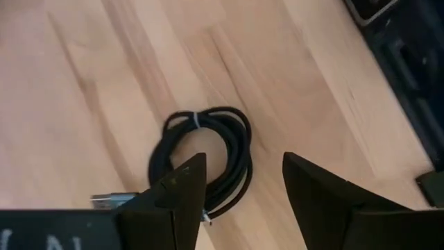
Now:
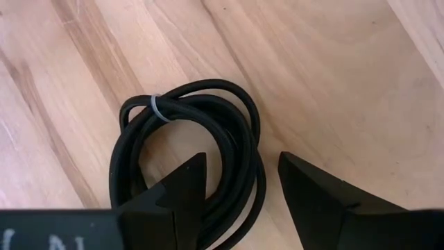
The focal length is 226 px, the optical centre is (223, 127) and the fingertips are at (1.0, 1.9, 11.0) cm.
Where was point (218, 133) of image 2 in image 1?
[226, 138]
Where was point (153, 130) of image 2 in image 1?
[184, 134]
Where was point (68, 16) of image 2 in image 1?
[131, 54]
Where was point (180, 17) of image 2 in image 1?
[206, 64]
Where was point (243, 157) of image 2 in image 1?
[240, 153]
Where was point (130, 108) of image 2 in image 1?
[174, 118]
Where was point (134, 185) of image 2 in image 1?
[163, 171]
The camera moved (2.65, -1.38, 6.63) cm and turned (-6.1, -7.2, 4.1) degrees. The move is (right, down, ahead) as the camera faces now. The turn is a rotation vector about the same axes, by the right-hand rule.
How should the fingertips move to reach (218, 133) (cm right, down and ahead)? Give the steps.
Same point in image 1: (226, 138)
Lens distortion: small
With the camera's turn undone = (226, 138) rotated by (6.1, 7.2, -4.1) degrees = (255, 113)
Disparity in x = 255 - 218 = 37 px
Pixels from centre = 255 - 223 = 32 px
Depth = (focal length × move right - pixels from centre × move ahead) / disparity = (226 × 2.65 - 32 × 6.63) / 37 = (598.9 - 212.16) / 37 = 386.74 / 37 = 10.5 cm
Right of the camera = (x - centre x) × depth / focal length = (218 - 223) × 10.5 / 226 = -0.2 cm
Down from the camera = (y - centre y) × depth / focal length = (133 - 127) × 10.5 / 226 = 0.3 cm
From the fingertips = (right, down, depth) - fingertips = (-0.2, 0.3, 10.5) - (1.0, 1.9, 11.0) = (-1.2, -1.6, -0.5) cm
Between the fingers? maybe
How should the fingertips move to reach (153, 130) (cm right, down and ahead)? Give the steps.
Same point in image 1: (184, 134)
Lens distortion: small
With the camera's turn undone = (184, 134) rotated by (6.1, 7.2, -4.1) degrees = (212, 112)
Disparity in x = 212 - 153 = 59 px
Pixels from centre = 212 - 223 = -11 px
Depth = (focal length × move right - pixels from centre × move ahead) / disparity = (226 × 2.65 - (-11) × 6.63) / 59 = (598.9 - (-72.93)) / 59 = 671.83 / 59 = 11.4 cm
Right of the camera = (x - centre x) × depth / focal length = (153 - 223) × 11.4 / 226 = -3.5 cm
Down from the camera = (y - centre y) × depth / focal length = (130 - 127) × 11.4 / 226 = 0.2 cm
From the fingertips = (right, down, depth) - fingertips = (-3.5, 0.2, 11.4) - (1.0, 1.9, 11.0) = (-4.5, -1.7, 0.4) cm
Between the fingers? maybe
